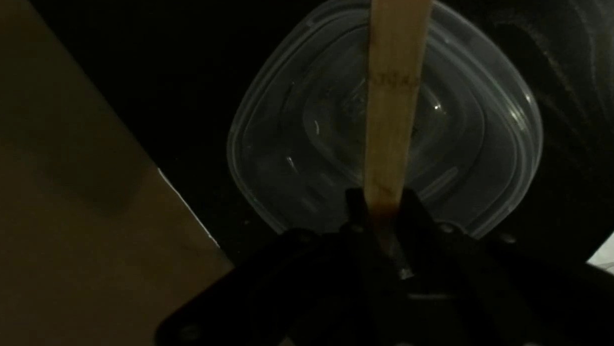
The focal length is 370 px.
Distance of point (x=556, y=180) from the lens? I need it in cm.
roughly 26.7 centimeters
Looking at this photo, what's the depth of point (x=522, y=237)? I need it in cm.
roughly 29.4 centimeters
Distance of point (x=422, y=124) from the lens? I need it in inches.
roughly 10.8 inches
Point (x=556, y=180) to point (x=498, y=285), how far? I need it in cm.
roughly 22.4 centimeters
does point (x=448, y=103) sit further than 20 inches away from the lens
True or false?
false
